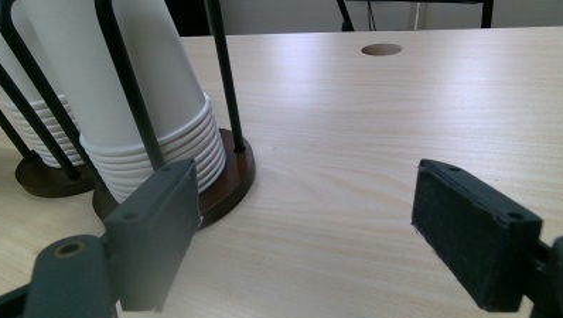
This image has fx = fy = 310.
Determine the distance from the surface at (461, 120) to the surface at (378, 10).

approximately 1354 mm

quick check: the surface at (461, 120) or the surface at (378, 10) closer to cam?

the surface at (461, 120)

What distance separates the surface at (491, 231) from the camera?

approximately 67 mm

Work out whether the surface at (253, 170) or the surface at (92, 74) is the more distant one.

the surface at (253, 170)

